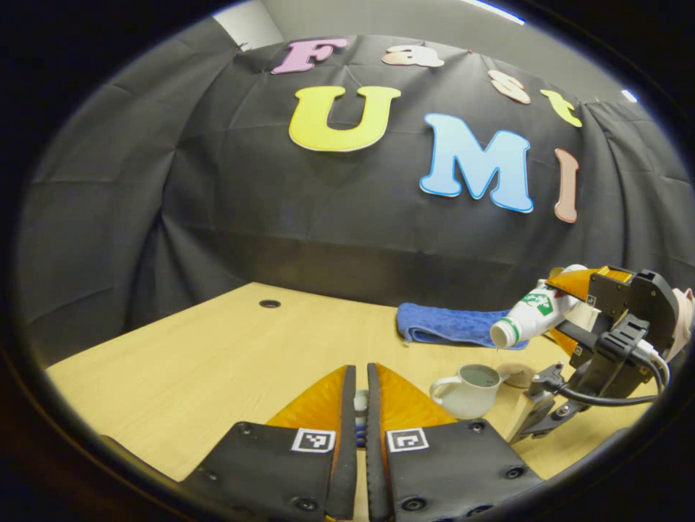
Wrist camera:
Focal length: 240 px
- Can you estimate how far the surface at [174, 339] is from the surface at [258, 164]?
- 60.7 cm.
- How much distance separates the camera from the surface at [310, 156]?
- 63.3 cm.
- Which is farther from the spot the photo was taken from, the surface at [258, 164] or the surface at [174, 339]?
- The surface at [258, 164].
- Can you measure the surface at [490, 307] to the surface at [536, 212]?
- 40.6 cm.
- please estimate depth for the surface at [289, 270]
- 73.1 cm.
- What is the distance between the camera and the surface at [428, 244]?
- 64.6 cm.
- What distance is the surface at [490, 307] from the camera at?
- 63.8 cm.
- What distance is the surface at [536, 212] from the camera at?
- 56.5 cm.
